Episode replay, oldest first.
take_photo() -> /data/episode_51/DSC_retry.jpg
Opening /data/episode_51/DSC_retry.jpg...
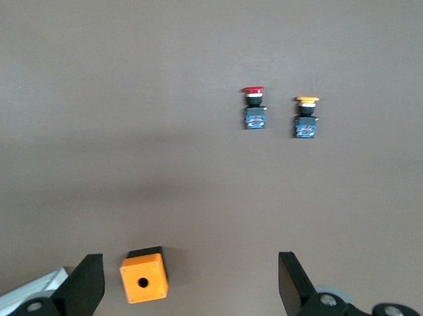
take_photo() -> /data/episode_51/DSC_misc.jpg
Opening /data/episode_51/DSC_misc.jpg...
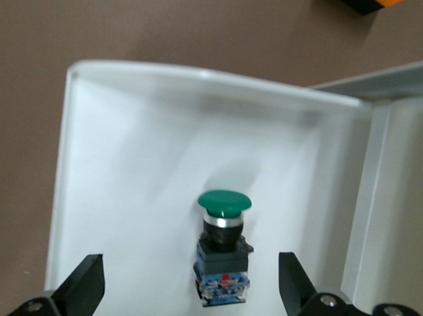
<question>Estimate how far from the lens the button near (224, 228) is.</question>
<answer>~8.6 in.</answer>
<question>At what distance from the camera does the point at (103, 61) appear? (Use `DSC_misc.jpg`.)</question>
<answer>~10.8 in.</answer>
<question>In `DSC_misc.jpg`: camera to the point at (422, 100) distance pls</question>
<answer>~6.3 in.</answer>
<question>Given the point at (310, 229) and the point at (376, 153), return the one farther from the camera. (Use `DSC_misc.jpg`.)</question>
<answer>The point at (310, 229).</answer>
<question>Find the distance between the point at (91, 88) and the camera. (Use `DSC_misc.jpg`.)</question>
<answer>~8.3 in.</answer>
